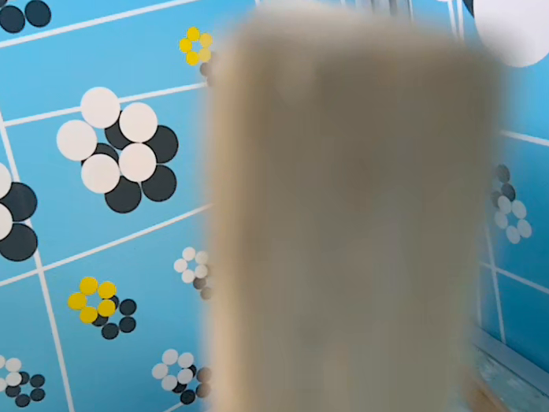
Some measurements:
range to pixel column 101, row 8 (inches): 18
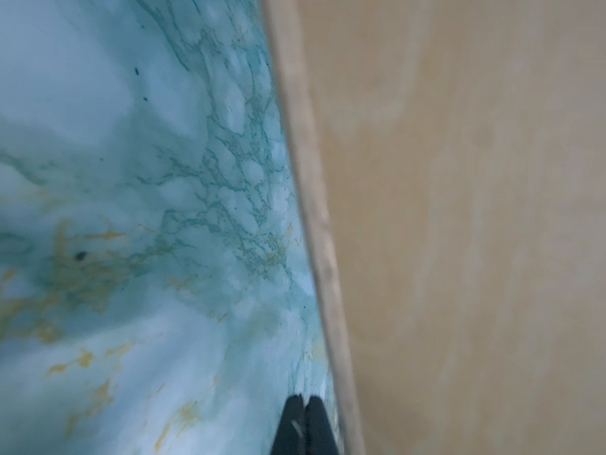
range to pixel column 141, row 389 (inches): 4
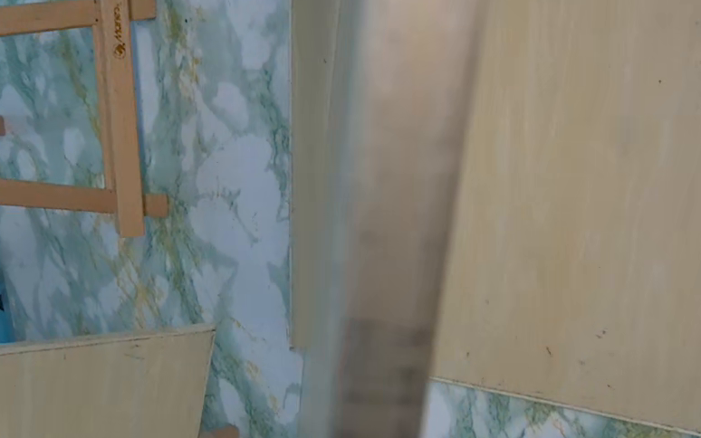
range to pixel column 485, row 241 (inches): 16
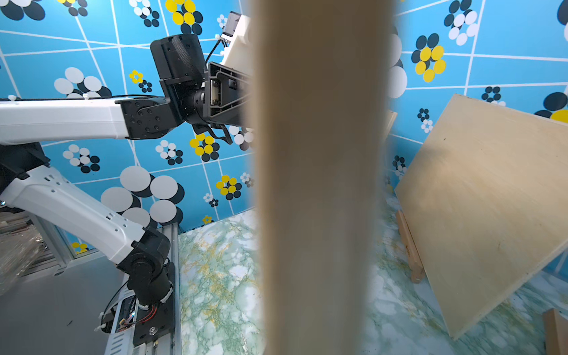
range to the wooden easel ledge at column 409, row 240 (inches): 20
